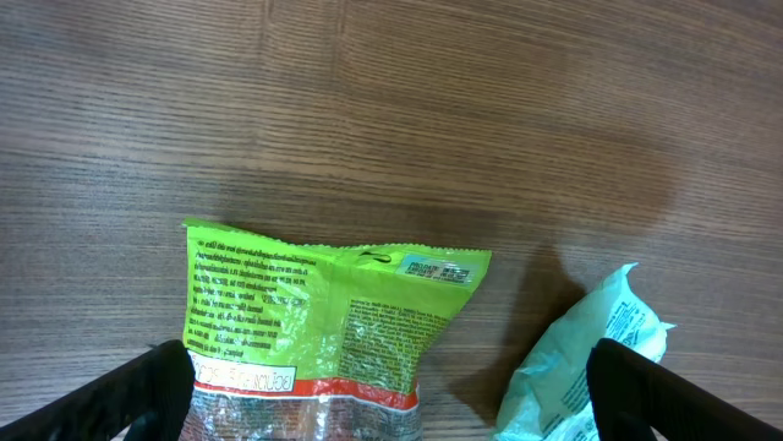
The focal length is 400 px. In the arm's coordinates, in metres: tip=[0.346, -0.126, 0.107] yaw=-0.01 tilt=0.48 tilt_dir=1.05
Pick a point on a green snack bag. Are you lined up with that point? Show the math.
Green snack bag: pixel (316, 319)
Spot straight below the gripper: (342, 286)
Offset right in the picture ≈ -0.012 m
Offset up in the picture ≈ -0.014 m
Picture right, in the arm's axes = (cos(yaw), sin(yaw)) = (cos(-0.01), sin(-0.01)) = (1.000, -0.010)
Picture up, in the arm's axes = (-sin(yaw), cos(yaw)) = (0.010, 1.000)
Move = offset right × picture right + offset up × picture up = -0.012 × (1.000, -0.010) + (-0.014) × (0.010, 1.000) = (-0.012, -0.014) m
Target = tip + move = (0.346, -0.126) + (-0.012, -0.014) = (0.334, -0.140) m
Length of the move = √((-0.012)² + (-0.014)²) = 0.018 m
Lined up (within 0.02 m)? 0.018 < 0.02, so yes
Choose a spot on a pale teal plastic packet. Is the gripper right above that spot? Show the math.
Pale teal plastic packet: pixel (545, 408)
Spot straight below the gripper: (342, 286)
Offset right in the picture ≈ 0.110 m
Offset up in the picture ≈ -0.072 m
Picture right, in the arm's axes = (cos(yaw), sin(yaw)) = (cos(-0.01), sin(-0.01)) = (1.000, -0.010)
Picture up, in the arm's axes = (-sin(yaw), cos(yaw)) = (0.010, 1.000)
Move = offset right × picture right + offset up × picture up = 0.110 × (1.000, -0.010) + (-0.072) × (0.010, 1.000) = (0.109, -0.073) m
Target = tip + move = (0.346, -0.126) + (0.109, -0.073) = (0.455, -0.199) m
Length of the move = √(0.109² + (-0.073)²) = 0.131 m
Lined up (within 0.02 m)? 0.131 ≥ 0.02, so no
